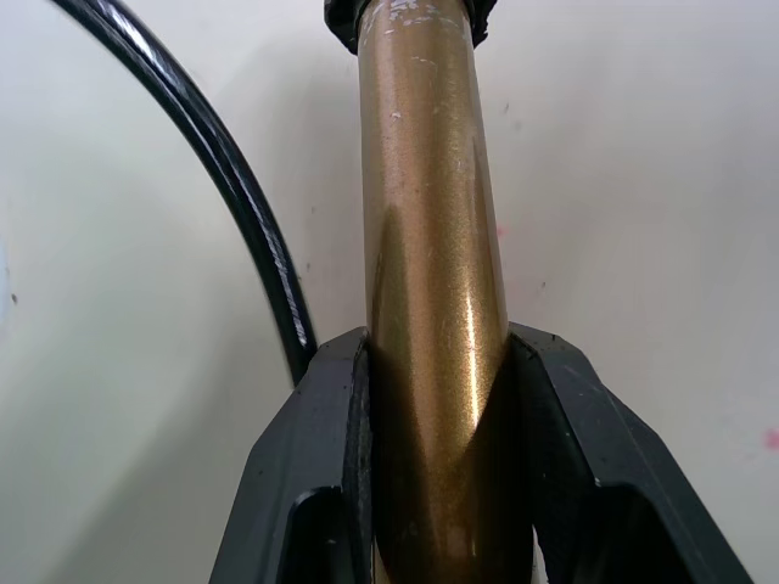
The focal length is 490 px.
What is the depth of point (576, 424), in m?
0.062
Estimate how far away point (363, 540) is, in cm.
6.1
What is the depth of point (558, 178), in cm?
14.1
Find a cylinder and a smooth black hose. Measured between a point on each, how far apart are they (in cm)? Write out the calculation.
Cylinder: pixel (433, 286), depth ≈ 8.1 cm
Smooth black hose: pixel (106, 18), depth ≈ 8.3 cm
Difference in the image plane ≈ 7.3 cm
Depth difference = 8.3 − 8.1 = 0.2 cm
Distance = √(difference in the image plane² + depth difference²) = √(7.3² + 0.2²) = 7.3 cm
